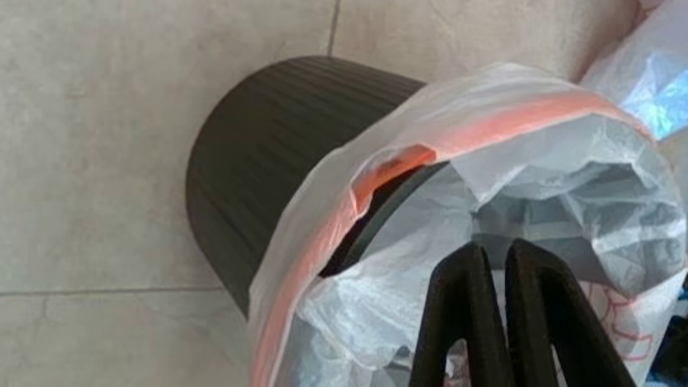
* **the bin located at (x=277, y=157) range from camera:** 489mm.
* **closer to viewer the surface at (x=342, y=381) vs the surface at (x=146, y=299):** The surface at (x=342, y=381).
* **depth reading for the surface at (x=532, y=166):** 381mm.
